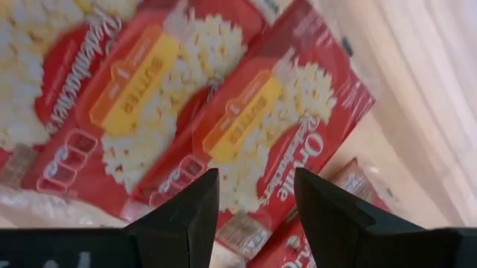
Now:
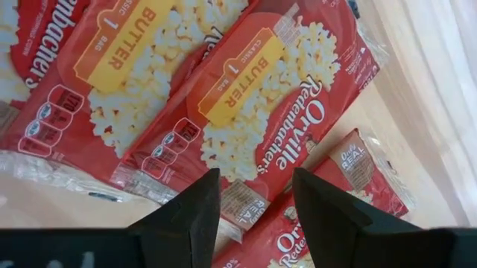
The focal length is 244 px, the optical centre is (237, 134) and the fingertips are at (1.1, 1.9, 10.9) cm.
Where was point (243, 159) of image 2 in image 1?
[245, 192]
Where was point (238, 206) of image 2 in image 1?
[241, 236]
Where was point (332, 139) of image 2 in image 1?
[332, 169]
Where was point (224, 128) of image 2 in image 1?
[227, 163]
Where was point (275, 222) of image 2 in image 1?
[278, 252]
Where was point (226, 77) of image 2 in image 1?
[228, 116]
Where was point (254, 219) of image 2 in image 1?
[257, 248]
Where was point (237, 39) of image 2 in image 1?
[238, 82]
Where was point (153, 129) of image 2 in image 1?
[160, 166]
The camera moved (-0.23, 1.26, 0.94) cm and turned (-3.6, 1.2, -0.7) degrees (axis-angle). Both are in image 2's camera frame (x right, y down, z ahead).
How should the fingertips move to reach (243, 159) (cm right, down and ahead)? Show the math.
Match in image 1: (245, 192)
Lens distortion: small
Without the rotation = (245, 192) rotated by (3.6, -1.2, 0.7) degrees = (239, 176)
Disparity in y = 176 - 159 = 17 px
Pixels from centre = 176 - 134 = 42 px
Depth = (focal length * move down - pixels from centre * move ahead) / disparity = (244 * 1.26 - 42 * 0.94) / 17 = (307.44 - 39.48) / 17 = 267.96 / 17 = 15.8 cm
Right of the camera = (x - centre x) * depth / focal length = (243 - 237) * 15.8 / 244 = 0.4 cm
Down from the camera = (y - centre y) * depth / focal length = (159 - 134) * 15.8 / 244 = 1.6 cm
Offset = (right, down, depth) - fingertips = (0.4, 1.6, 15.8) - (1.1, 1.9, 10.9) = (-0.7, -0.3, 4.9) cm
Would closing now pinch that exact spot? no
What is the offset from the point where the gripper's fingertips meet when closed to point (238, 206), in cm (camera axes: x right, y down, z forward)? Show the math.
Match in image 1: (241, 236)
Lens distortion: small, but there's too little parallax to triangulate reliably
Depth by eye: about 17.3 cm
Right of the camera = (x - centre x) * depth / focal length = (238 - 237) * 17.3 / 244 = 0.1 cm
Down from the camera = (y - centre y) * depth / focal length = (206 - 134) * 17.3 / 244 = 5.1 cm
Offset = (right, down, depth) - fingertips = (0.1, 5.1, 17.3) - (1.1, 1.9, 10.9) = (-1.0, 3.2, 6.4) cm
Would closing now pinch that exact spot? no
